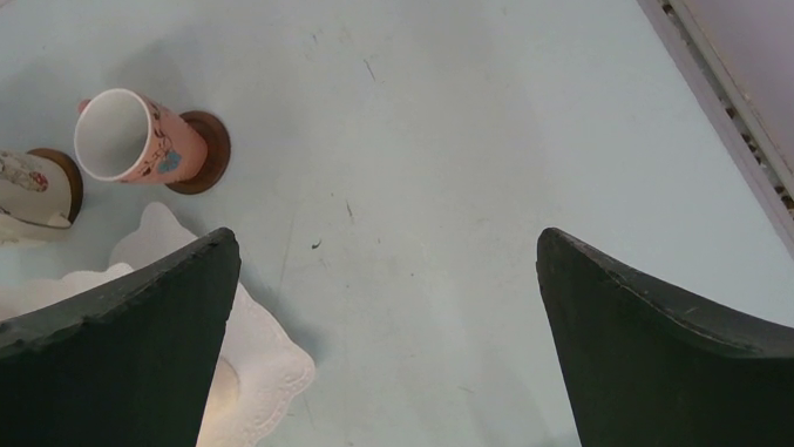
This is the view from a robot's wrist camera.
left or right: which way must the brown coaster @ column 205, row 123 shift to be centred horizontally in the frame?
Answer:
right
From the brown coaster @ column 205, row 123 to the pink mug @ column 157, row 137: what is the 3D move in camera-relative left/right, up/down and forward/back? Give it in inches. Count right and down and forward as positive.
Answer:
(-0.2, +0.9, -3.9)
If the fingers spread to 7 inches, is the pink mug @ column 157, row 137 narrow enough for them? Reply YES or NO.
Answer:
YES.
